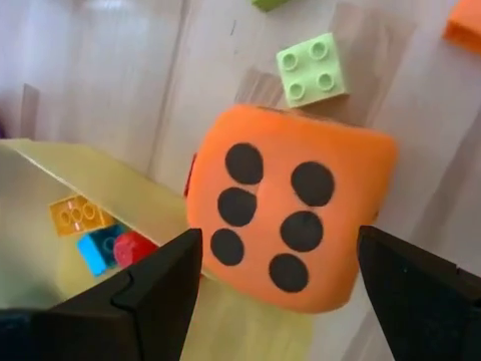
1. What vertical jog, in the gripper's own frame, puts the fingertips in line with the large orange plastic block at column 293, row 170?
Up 18 mm.
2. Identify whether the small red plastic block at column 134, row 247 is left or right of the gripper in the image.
Left.
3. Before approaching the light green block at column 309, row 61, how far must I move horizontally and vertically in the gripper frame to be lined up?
Right 21 mm and up 58 mm.
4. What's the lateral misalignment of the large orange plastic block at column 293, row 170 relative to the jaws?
Right 6 mm.
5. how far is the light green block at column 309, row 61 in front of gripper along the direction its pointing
87 mm.
